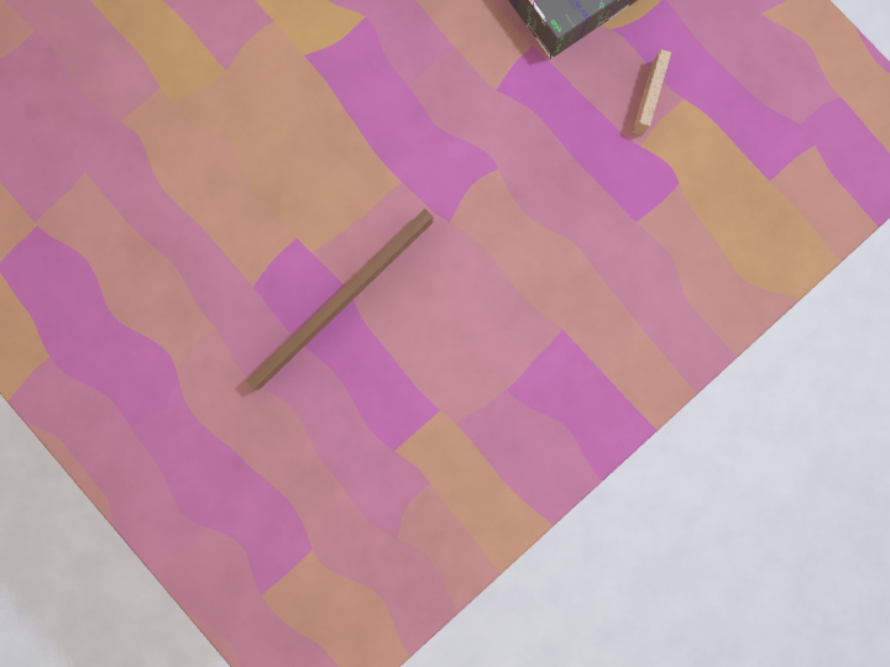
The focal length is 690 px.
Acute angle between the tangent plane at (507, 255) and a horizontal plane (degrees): 0
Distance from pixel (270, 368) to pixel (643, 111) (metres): 0.353
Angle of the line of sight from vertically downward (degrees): 4
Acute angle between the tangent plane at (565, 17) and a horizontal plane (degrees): 0
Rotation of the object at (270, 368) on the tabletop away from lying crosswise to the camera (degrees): 44
